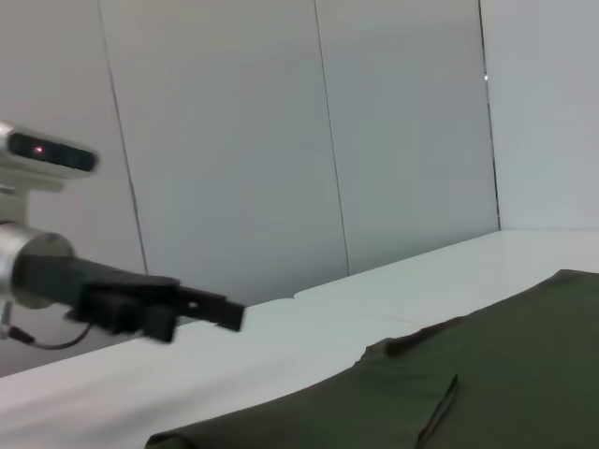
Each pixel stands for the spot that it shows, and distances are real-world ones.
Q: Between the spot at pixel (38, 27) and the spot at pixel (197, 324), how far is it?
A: Just about 20.5 inches.
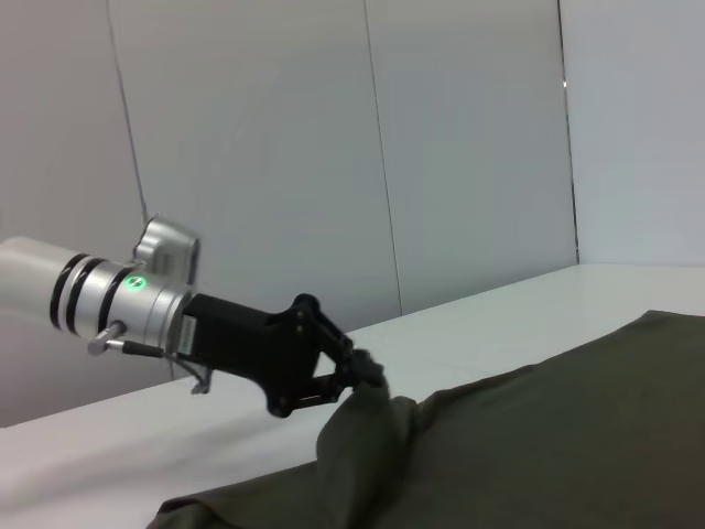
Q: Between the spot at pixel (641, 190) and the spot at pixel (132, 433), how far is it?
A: Just about 36.8 inches.
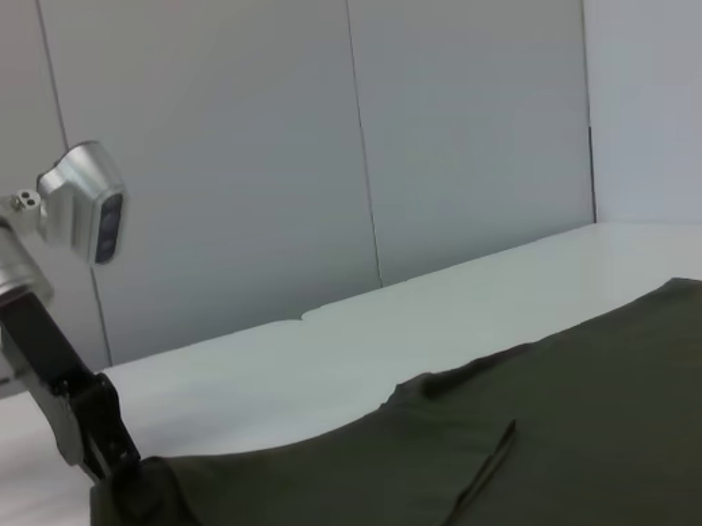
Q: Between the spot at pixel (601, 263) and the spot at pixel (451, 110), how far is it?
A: Just about 12.8 inches.
